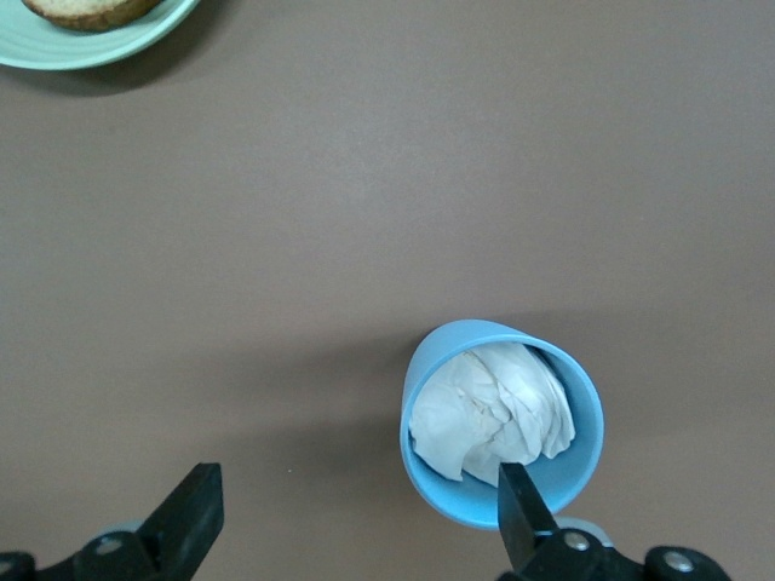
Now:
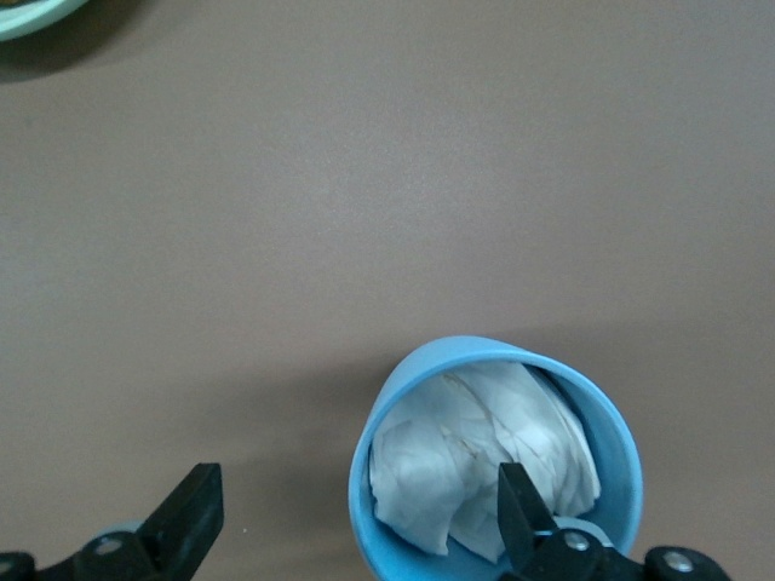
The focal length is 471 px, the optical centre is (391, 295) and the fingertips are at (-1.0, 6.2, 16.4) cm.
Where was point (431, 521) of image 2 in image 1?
[450, 456]
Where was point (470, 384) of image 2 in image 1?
[481, 357]
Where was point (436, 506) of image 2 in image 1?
[454, 446]
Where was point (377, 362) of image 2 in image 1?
[400, 338]
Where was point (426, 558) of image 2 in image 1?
[448, 482]
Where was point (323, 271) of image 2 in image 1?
[358, 262]
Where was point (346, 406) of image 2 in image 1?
[374, 372]
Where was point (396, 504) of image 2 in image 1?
[426, 443]
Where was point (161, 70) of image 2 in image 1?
[226, 88]
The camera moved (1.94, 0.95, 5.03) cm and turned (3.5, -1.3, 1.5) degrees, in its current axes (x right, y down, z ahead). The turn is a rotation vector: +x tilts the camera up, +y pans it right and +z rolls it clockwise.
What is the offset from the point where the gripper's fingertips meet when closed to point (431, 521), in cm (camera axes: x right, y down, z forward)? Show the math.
Match in image 1: (450, 456)
Lens distortion: small
Corrected for the turn = (450, 456) rotated by (-3.5, 1.3, -1.5) degrees = (467, 488)
Disparity in x = 467 − 431 = 36 px
Pixels from centre = 467 − 391 = 76 px
Depth = (focal length × move right − pixels from centre × move ahead) ÷ disparity = (471 × 1.94 − 76 × 5.03) ÷ 36 = (913.74 − 382.28) ÷ 36 = 531.46 ÷ 36 = 14.8 cm
Right of the camera = (x − centre x) × depth ÷ focal length = (431 − 391) × 14.8 ÷ 471 = 1.3 cm
Down from the camera = (y − centre y) × depth ÷ focal length = (521 − 295) × 14.8 ÷ 471 = 7.1 cm
From the fingertips = (right, down, depth) − fingertips = (1.3, 7.1, 14.8) − (-1.0, 6.2, 16.4) = (2.3, 0.9, -1.6) cm
If I closed now, would that point be between the fingertips? maybe
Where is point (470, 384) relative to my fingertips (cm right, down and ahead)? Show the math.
Match in image 1: (481, 357)
Lens distortion: small
Corrected for the turn = (481, 357) rotated by (-3.5, 1.3, -1.5) degrees = (495, 384)
Disparity in x = 495 − 470 = 25 px
Pixels from centre = 495 − 391 = 104 px
Depth = (focal length × move right − pixels from centre × move ahead) ÷ disparity = (471 × 1.94 − 104 × 5.03) ÷ 25 = (913.74 − 523.12) ÷ 25 = 390.62 ÷ 25 = 15.6 cm
Right of the camera = (x − centre x) × depth ÷ focal length = (470 − 391) × 15.6 ÷ 471 = 2.6 cm
Down from the camera = (y − centre y) × depth ÷ focal length = (384 − 295) × 15.6 ÷ 471 = 2.9 cm
From the fingertips = (right, down, depth) − fingertips = (2.6, 2.9, 15.6) − (-1.0, 6.2, 16.4) = (3.6, -3.3, -0.8) cm
If I closed now, would that point be between the fingertips? no
